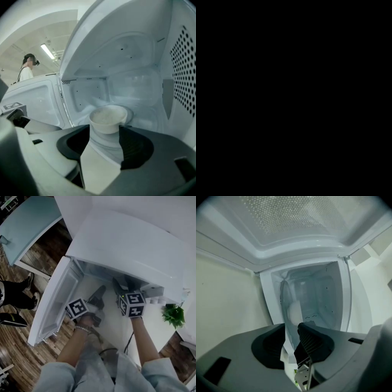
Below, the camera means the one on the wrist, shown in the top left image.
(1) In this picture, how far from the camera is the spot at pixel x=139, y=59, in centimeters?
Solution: Around 13 cm.
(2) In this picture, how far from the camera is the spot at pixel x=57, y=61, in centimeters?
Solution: Around 238 cm.
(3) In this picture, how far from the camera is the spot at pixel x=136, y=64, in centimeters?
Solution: Around 17 cm.
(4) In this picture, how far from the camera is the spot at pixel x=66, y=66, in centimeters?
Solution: Around 10 cm.
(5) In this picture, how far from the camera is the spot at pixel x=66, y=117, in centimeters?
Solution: Around 22 cm.
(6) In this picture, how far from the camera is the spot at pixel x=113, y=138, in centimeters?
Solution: Around 11 cm.
